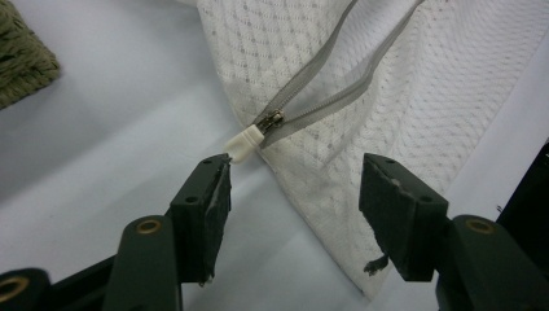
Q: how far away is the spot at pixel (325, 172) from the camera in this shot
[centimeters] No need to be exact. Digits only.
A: 13
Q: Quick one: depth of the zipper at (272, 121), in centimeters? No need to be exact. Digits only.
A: 12
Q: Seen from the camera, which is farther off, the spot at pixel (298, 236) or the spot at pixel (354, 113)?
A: spot at pixel (354, 113)
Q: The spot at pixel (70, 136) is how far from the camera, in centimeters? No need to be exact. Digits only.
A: 12
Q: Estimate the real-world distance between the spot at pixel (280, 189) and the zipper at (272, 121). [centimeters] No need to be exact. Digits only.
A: 3
